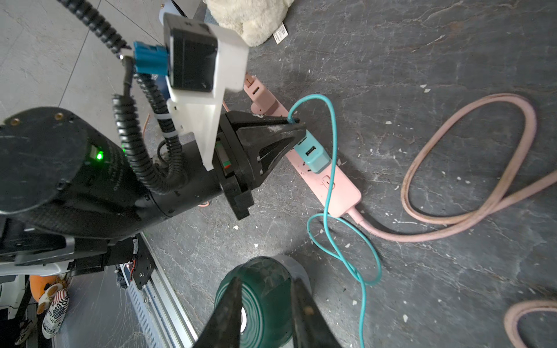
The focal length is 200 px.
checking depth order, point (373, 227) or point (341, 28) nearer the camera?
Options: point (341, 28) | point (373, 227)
point (373, 227)

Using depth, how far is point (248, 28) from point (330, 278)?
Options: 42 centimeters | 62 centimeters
42 centimeters

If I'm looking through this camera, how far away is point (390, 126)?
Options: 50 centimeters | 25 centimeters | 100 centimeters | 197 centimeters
25 centimeters

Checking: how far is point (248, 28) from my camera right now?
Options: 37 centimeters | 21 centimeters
37 centimeters

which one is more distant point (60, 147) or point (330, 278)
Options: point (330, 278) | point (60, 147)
point (330, 278)

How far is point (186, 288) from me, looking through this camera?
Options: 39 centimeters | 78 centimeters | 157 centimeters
39 centimeters

